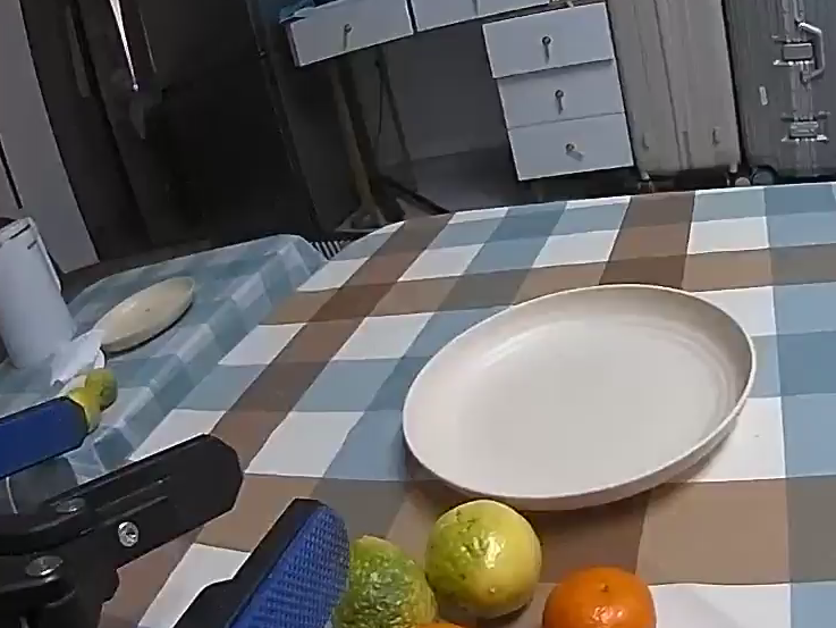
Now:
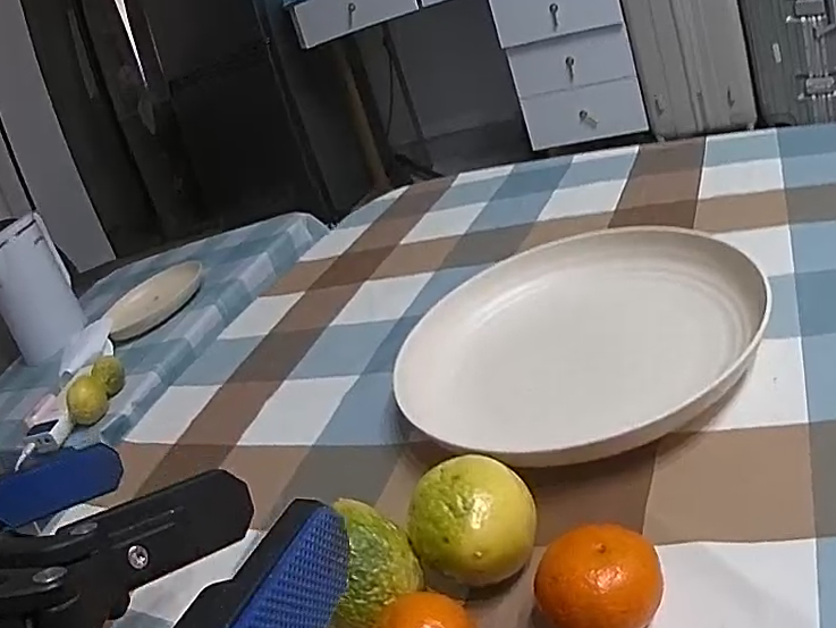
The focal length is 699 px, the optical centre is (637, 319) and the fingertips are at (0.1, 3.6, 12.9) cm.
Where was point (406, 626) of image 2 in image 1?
out of view
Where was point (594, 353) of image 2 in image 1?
[591, 405]
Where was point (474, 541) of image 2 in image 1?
[489, 578]
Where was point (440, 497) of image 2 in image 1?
[458, 539]
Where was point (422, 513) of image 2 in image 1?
[440, 552]
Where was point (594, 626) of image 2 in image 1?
out of view
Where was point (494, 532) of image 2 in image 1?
[506, 571]
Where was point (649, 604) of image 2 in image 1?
out of view
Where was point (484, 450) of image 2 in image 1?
[494, 494]
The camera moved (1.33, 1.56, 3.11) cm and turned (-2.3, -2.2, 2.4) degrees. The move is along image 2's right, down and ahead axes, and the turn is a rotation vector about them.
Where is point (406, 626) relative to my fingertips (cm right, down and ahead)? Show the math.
In image 1: out of view, so can't triangulate
Depth ≈ 20.4 cm
Right of the camera ≈ -7.5 cm
Down from the camera ≈ 10.0 cm
From the fingertips = (right, down, depth) − fingertips = (-7.5, 10.0, 20.4) − (0.1, 3.6, 12.9) = (-7.6, 6.4, 7.5) cm
Would closing now pinch that exact spot? no
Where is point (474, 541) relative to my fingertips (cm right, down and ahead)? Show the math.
In image 1: (489, 578)
Lens distortion: large, but it mostly cancels out here
Without the rotation = (489, 578) rotated by (2.3, 2.2, -2.4) degrees = (529, 550)
Disparity in x = 529 − 474 = 55 px
Pixels from centre = 529 − 637 = -108 px
Depth = (focal length × move right − pixels from centre × move ahead) ÷ disparity = (699 × 1.33 − (-108) × 3.11) ÷ 55 = (929.67 − (-335.88)) ÷ 55 = 1265.55 ÷ 55 = 23.0 cm
Right of the camera ≈ -5.7 cm
Down from the camera ≈ 7.8 cm
From the fingertips = (right, down, depth) − fingertips = (-5.7, 7.8, 23.0) − (0.1, 3.6, 12.9) = (-5.8, 4.2, 10.1) cm
Would closing now pinch that exact spot? no
